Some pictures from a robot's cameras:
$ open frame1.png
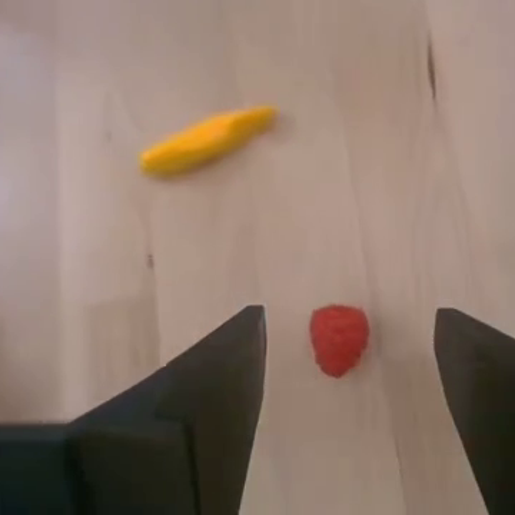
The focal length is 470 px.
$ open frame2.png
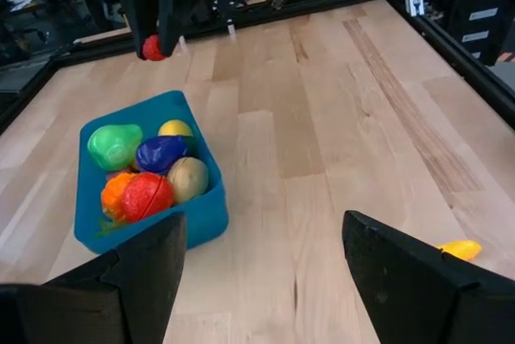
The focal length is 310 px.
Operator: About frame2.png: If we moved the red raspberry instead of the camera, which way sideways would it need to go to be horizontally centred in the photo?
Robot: Right
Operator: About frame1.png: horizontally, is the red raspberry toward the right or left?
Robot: Right
